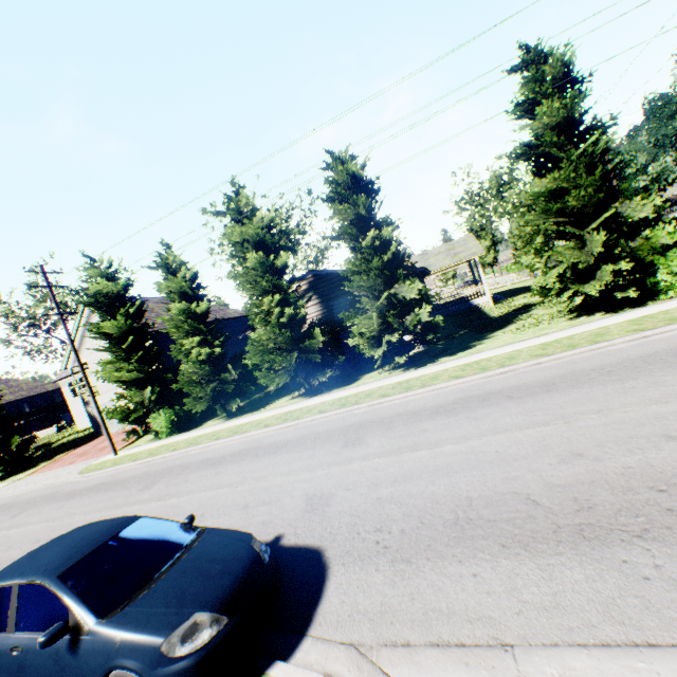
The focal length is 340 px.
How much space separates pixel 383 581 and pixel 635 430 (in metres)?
4.77

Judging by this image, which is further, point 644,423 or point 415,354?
point 415,354

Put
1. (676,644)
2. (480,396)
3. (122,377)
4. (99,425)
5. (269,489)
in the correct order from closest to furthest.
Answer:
(676,644), (269,489), (480,396), (122,377), (99,425)

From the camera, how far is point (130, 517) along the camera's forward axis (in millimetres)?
5191

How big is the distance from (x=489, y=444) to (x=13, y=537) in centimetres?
1576

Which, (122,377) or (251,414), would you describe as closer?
(251,414)

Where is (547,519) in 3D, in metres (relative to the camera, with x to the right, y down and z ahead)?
(2.70, 2.35, 4.38)

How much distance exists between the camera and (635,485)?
4441mm

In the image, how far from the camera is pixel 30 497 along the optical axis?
17.3m

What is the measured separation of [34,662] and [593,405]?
9307 mm

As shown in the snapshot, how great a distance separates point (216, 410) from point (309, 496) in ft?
59.1

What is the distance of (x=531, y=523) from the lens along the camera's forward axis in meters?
4.42

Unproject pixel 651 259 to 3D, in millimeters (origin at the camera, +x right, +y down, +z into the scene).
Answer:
(11283, -2845, 12219)

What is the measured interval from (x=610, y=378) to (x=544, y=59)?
1267cm

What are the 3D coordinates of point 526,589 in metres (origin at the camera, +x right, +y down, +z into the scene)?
(1.98, 2.65, 3.57)

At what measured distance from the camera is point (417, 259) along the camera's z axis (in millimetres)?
32156

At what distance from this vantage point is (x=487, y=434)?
7.19 meters

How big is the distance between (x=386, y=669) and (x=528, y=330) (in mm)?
15017

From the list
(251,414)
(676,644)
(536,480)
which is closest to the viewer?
(676,644)

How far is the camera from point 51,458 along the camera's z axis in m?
28.5

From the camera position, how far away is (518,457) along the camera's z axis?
19.6 ft

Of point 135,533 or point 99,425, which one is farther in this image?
point 99,425

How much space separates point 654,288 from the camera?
12.5 m
